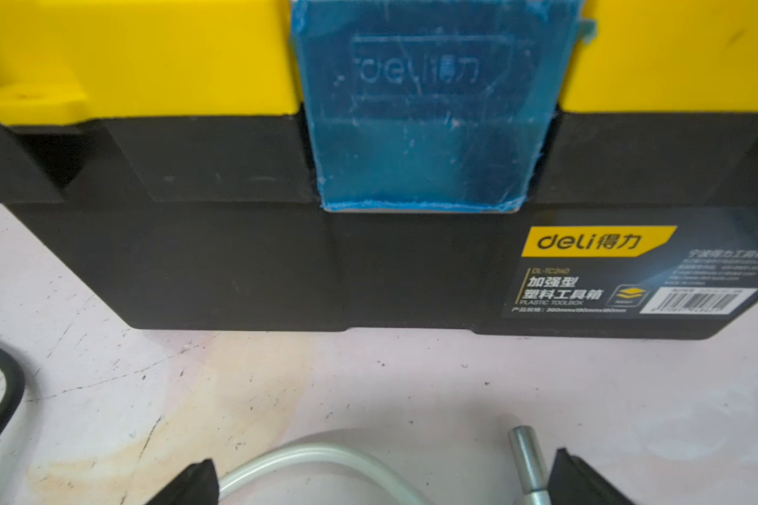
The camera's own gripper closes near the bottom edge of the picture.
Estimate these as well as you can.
fingertip offset to the yellow toolbox @ 151,48 ... 2 inches left, 4 inches up and 1 inch forward
jaw tip to the screwdriver @ 524,459 distance ... 3 inches
